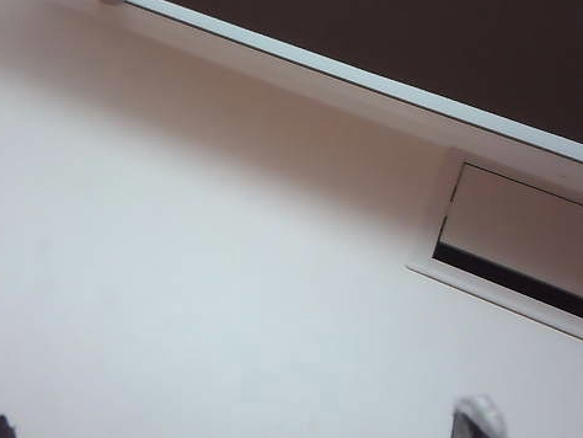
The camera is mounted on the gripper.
camera depth of the point at (209, 21)	0.458 metres
the point at (145, 39) rearward offset from the point at (223, 150)	0.066 metres
true distance the point at (145, 39) to the point at (155, 190)	0.157 metres
farther target (the point at (365, 382), the point at (155, 190))	the point at (155, 190)
camera range to the point at (65, 112)	0.371 metres
